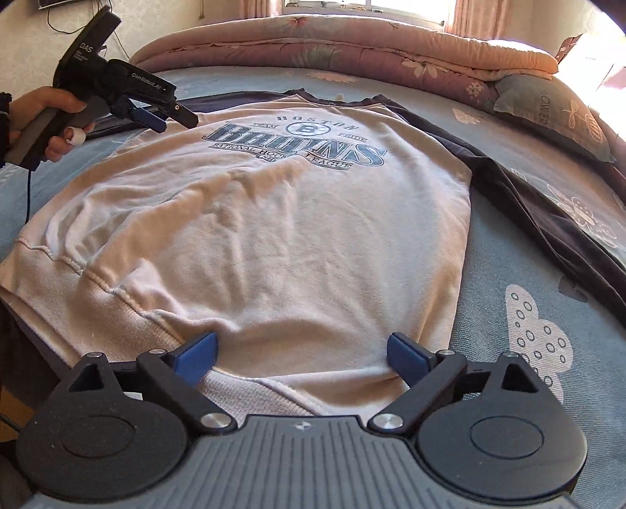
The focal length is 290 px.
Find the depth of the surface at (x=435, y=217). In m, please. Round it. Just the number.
0.21
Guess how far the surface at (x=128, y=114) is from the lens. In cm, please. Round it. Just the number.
29
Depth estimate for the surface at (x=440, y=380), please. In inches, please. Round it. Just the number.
3
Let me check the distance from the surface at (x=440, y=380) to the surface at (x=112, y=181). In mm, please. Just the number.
346
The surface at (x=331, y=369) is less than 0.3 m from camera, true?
yes
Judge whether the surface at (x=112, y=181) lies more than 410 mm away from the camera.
no
